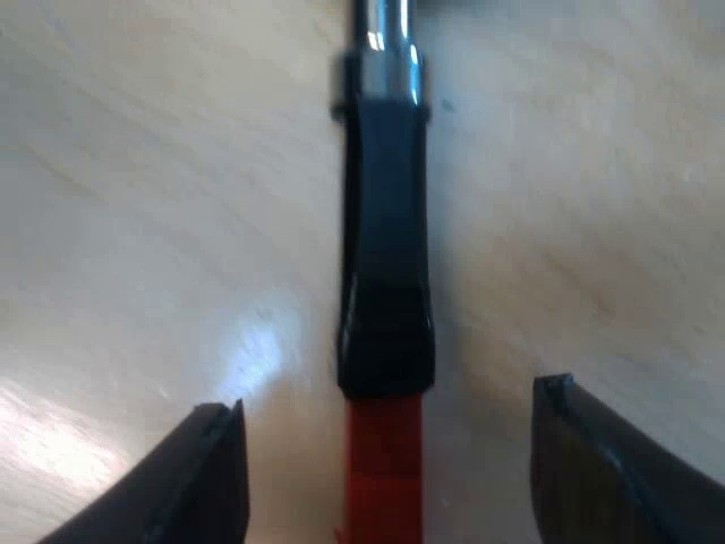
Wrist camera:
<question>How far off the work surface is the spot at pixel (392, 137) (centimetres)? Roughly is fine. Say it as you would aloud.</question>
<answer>three centimetres</answer>
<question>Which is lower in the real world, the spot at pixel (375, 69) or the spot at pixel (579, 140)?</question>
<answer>the spot at pixel (579, 140)</answer>
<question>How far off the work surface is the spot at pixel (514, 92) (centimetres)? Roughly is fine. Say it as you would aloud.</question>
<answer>zero centimetres</answer>
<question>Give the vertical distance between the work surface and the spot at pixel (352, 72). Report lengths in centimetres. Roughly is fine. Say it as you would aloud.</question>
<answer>four centimetres</answer>
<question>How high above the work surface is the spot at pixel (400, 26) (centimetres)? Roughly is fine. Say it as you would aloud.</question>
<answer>three centimetres</answer>
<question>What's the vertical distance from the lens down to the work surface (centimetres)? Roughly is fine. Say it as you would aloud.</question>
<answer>nineteen centimetres</answer>
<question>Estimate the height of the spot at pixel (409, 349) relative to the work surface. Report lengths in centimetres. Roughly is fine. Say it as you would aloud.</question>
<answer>three centimetres</answer>
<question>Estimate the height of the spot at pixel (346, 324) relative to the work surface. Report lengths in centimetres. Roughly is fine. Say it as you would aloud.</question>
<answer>three centimetres</answer>
